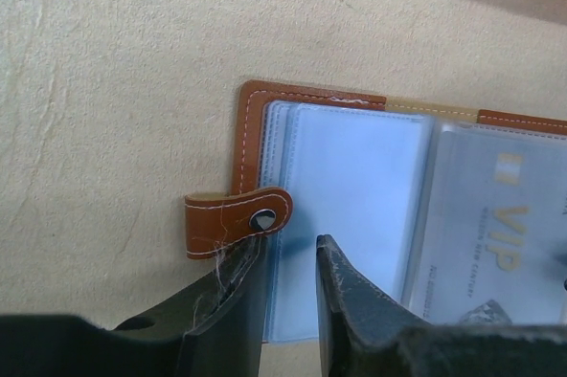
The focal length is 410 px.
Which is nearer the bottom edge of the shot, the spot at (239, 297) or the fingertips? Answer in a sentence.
The spot at (239, 297) is closer to the bottom edge than the fingertips.
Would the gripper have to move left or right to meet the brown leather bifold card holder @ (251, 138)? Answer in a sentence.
The brown leather bifold card holder @ (251, 138) is positioned to the gripper's left.
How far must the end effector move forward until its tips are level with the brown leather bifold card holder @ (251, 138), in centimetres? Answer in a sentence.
To be level with the brown leather bifold card holder @ (251, 138), the gripper must still advance 2.7 centimetres.
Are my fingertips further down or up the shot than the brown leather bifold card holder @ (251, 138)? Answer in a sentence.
The fingertips are further down in the shot.
